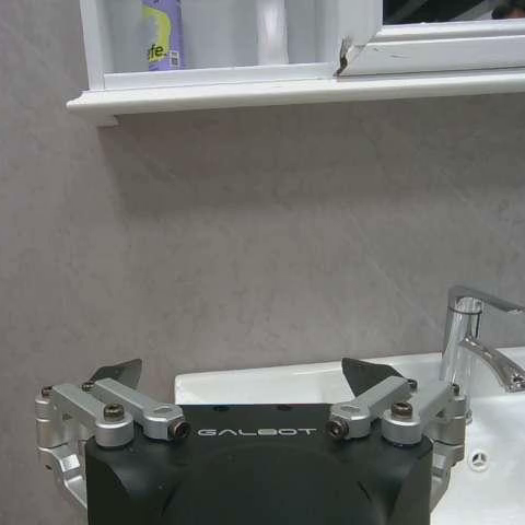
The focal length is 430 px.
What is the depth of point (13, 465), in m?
0.677
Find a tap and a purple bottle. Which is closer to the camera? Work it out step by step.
Tap: at (463, 347), depth ≈ 56.1 cm
Purple bottle: at (166, 38), depth ≈ 49.3 cm
Comparison: 49.3 < 56.1
Closer: purple bottle
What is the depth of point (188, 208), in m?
0.604
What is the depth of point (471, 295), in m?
0.548
